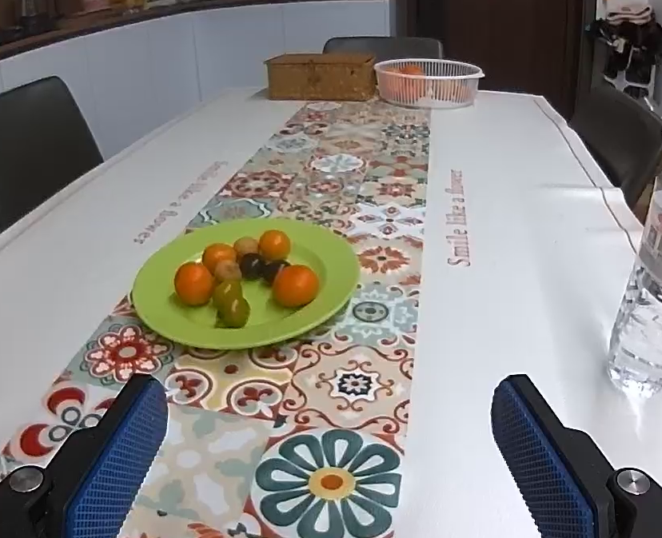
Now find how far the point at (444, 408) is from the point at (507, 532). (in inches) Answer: It's about 4.3 inches.
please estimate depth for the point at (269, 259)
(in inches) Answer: 19.9 inches from the camera.
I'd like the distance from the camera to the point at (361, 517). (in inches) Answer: The camera is 10.7 inches from the point at (361, 517).
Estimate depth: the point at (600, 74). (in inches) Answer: Somewhere near 76.5 inches.
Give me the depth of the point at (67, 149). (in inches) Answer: It's 46.3 inches away.
